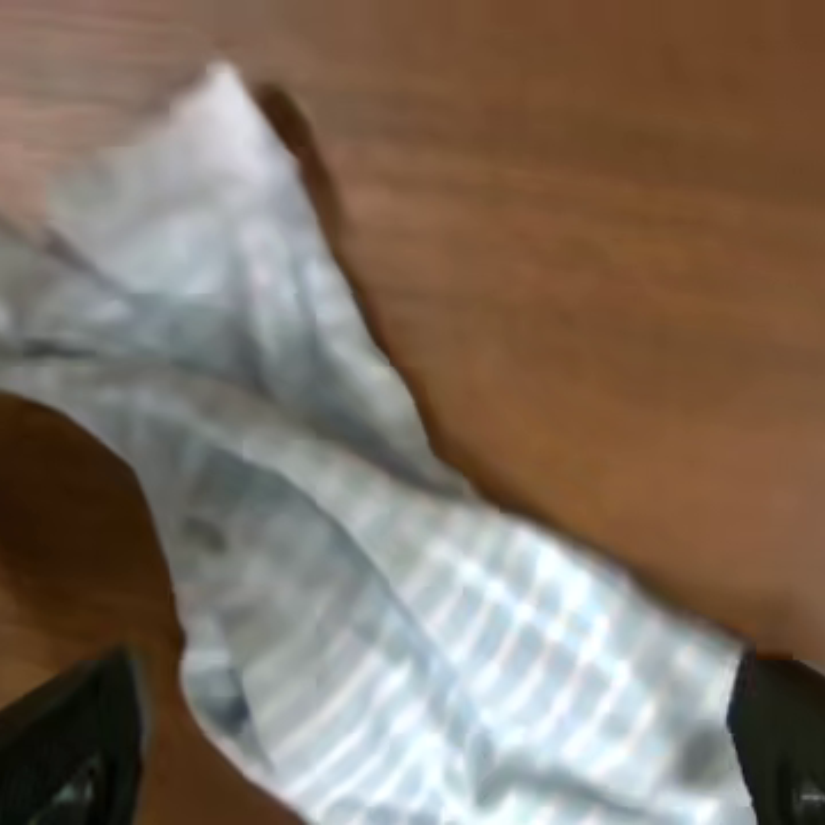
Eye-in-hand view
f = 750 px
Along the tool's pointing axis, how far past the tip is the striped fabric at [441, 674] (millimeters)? 80 millimeters
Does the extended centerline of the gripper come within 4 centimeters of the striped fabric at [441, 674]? no
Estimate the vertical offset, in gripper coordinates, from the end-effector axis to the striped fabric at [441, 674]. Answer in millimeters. down 76 millimeters
